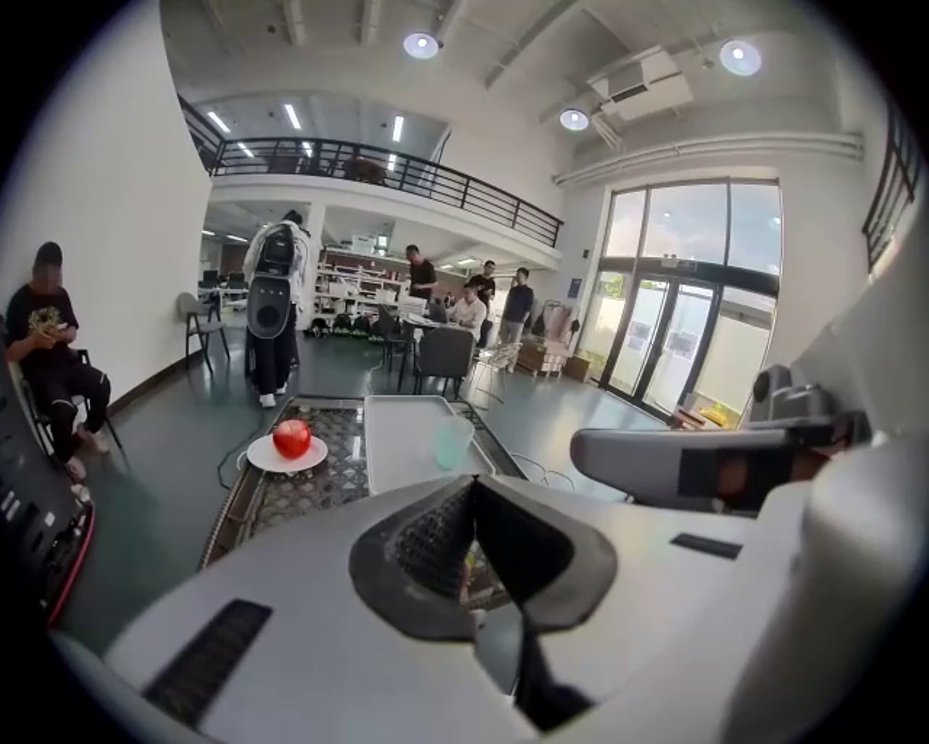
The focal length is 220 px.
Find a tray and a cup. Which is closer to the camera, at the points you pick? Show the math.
Tray: pixel (401, 425), depth ≈ 57.5 cm
Cup: pixel (453, 432), depth ≈ 45.2 cm
Compare the depths: 45.2 < 57.5
Answer: cup
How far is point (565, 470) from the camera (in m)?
1.573
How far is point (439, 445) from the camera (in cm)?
45.8
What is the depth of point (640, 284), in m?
3.469
